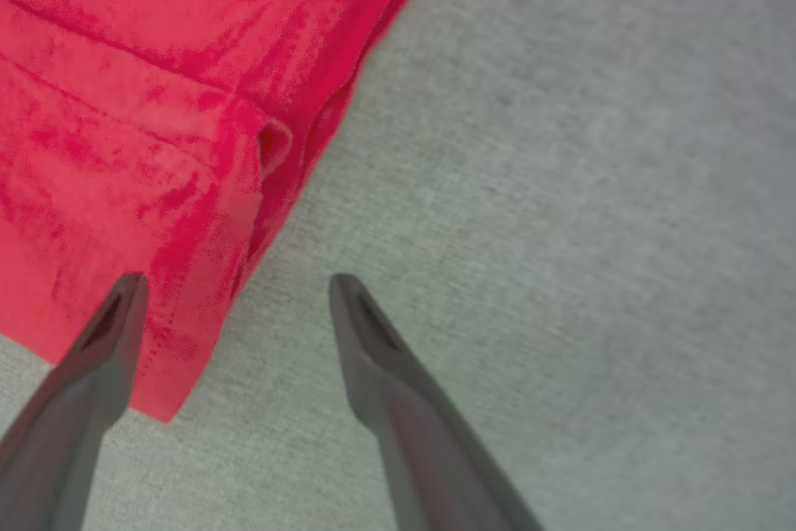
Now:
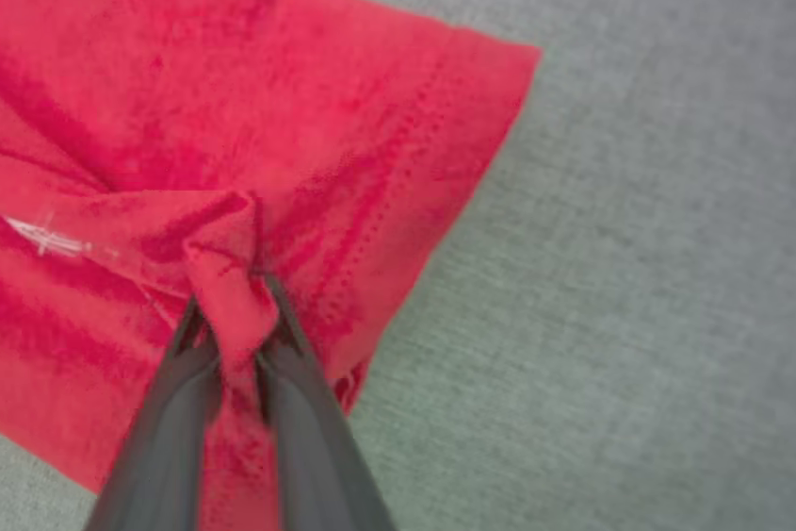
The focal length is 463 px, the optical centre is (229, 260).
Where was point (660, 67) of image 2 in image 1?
[472, 236]
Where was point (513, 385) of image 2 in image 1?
[332, 453]
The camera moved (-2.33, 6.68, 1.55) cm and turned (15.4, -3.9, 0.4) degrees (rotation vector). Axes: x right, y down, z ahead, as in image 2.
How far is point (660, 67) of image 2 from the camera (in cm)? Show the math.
Same point in image 1: (472, 236)
Lens distortion: too large to triangulate
Estimated depth ≈ 9.7 cm
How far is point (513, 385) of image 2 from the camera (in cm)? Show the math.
Same point in image 1: (332, 453)
Lens distortion: small
With the camera's turn undone = (332, 453) rotated by (-15.4, 3.9, -0.4) degrees = (389, 627)
Disparity in y = 627 - 385 = 242 px
Pixels from centre = 627 - 260 = 367 px
Depth = (focal length × move down - pixels from centre × move ahead) / disparity = (463 × 6.68 - 367 × 1.55) / 242 = (3092.84 - 568.85) / 242 = 2523.99 / 242 = 10.4 cm
